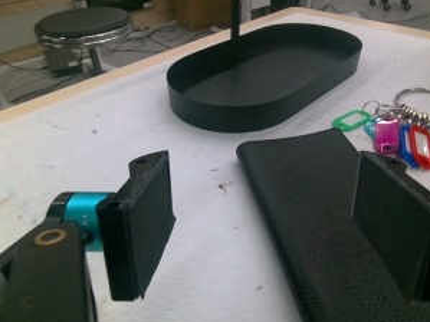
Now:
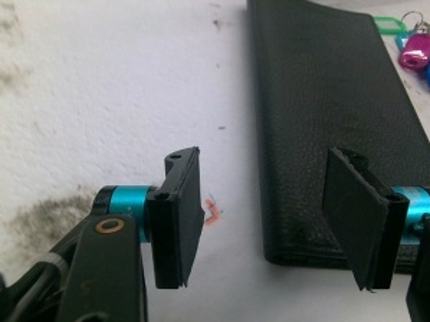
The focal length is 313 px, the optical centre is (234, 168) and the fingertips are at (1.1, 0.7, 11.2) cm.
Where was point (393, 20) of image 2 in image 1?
[356, 112]
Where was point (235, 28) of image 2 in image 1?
[237, 184]
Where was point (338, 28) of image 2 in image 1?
[312, 148]
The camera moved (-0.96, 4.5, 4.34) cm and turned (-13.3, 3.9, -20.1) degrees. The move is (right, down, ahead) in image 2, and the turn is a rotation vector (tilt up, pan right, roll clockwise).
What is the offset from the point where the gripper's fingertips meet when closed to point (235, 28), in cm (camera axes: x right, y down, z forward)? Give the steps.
Same point in image 1: (237, 184)
Lens distortion: small
With the camera's turn undone = (237, 184) rotated by (13.3, -3.9, 20.1) degrees = (223, 108)
Parallax in y = 108 − 28 = 80 px
Pixels from centre = 108 − 168 = -60 px
Depth = (focal length × move down − pixels from centre × move ahead) / parallax = (313 × 4.5 − (-60) × 4.34) / 80 = (1408.5 − (-260.4)) / 80 = 1668.9 / 80 = 20.9 cm
Right of the camera ≈ 0.1 cm
Down from the camera ≈ -9.5 cm
Offset = (right, down, depth) − fingertips = (0.1, -9.5, 20.9) − (1.1, 0.7, 11.2) = (-1.0, -10.2, 9.7) cm
Between the fingers? no
